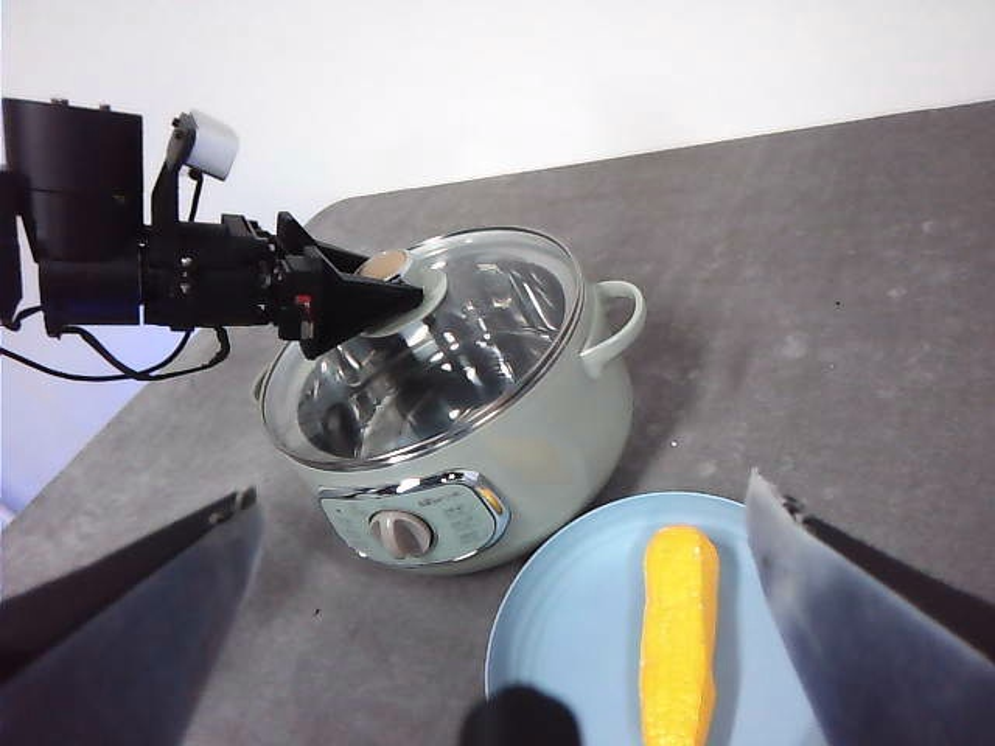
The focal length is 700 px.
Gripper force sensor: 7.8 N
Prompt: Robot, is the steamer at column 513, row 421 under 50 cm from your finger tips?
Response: yep

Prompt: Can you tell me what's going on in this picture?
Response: A black robot arm is gripping the lid knob of a pale green electric pot on a grey table, with a yellow, corn-like item on a blue plate nearby.

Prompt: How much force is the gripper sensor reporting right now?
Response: 7.8 N

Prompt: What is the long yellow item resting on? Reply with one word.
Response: Plate

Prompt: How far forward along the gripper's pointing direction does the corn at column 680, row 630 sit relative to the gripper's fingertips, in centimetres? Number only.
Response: 17.5

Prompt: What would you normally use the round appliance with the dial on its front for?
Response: Cooking food

